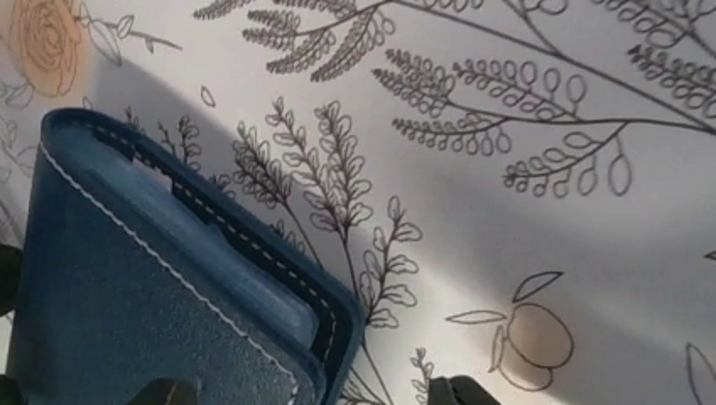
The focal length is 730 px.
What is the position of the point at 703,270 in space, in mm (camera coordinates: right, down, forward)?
(40, 8, 87)

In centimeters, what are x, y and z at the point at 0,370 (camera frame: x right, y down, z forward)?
(-10.3, 4.9, 20.5)

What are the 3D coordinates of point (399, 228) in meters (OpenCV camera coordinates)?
(0.006, 0.004, 0.110)

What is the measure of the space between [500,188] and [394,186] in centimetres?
1.7

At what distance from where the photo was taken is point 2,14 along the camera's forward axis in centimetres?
16.1

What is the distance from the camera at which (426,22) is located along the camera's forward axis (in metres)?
0.099

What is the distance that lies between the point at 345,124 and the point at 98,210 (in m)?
0.048

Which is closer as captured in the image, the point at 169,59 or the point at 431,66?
the point at 431,66

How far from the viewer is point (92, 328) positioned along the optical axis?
134 mm

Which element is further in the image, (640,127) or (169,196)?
(169,196)

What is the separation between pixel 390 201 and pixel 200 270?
0.107 ft

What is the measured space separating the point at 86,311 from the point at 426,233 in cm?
6.8

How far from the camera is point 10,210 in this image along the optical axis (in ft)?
0.590

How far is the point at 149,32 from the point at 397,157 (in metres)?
0.057

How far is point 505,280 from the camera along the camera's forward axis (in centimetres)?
10.2

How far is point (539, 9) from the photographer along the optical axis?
0.090 metres

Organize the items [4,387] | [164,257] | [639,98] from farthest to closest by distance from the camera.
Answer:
[4,387]
[164,257]
[639,98]

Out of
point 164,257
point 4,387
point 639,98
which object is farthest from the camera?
point 4,387

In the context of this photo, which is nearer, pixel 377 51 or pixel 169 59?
pixel 377 51

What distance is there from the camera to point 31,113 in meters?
0.163

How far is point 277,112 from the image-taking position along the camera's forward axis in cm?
11.9

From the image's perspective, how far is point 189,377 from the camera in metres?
0.121
